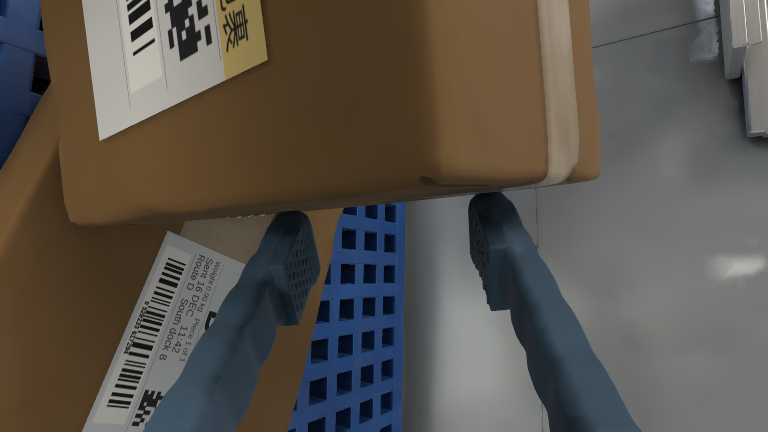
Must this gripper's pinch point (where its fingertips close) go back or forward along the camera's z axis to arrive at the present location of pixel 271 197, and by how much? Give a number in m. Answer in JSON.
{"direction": "back", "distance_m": 0.089}

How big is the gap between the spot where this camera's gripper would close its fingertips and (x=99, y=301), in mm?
140

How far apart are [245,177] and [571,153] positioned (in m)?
0.100

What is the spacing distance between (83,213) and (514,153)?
0.444 feet

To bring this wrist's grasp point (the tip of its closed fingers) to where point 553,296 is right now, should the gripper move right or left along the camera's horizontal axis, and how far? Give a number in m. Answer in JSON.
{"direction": "right", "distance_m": 0.041}

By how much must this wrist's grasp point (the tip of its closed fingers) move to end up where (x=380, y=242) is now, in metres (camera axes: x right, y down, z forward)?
(-0.007, 0.023, 0.337)

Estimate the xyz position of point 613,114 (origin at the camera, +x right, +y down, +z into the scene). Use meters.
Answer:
(0.246, -0.109, 0.461)

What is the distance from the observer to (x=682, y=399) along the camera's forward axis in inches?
15.92

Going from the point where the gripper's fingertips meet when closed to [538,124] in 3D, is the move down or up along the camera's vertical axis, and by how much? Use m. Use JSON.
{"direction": "up", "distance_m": 0.031}

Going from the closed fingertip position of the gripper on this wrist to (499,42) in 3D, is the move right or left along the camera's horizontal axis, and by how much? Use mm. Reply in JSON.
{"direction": "right", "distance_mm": 20}

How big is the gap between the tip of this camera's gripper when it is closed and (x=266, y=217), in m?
0.132

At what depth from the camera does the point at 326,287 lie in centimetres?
43.3

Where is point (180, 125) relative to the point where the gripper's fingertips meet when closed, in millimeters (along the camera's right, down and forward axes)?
(-52, -30, -74)

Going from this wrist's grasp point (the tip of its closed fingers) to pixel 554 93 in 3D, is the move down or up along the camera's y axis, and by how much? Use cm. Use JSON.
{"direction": "up", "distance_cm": 4.3}

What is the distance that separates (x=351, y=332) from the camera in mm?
461

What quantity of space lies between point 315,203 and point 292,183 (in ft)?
0.052

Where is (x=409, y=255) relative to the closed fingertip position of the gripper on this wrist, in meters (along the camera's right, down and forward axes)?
(0.032, 0.046, 0.416)

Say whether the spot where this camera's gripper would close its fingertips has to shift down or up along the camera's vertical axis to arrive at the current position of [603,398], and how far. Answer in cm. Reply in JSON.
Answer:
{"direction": "down", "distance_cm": 2.6}

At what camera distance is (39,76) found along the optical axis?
0.903ft

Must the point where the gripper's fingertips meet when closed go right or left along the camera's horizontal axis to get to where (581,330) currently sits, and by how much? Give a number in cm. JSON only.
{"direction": "right", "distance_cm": 4.2}
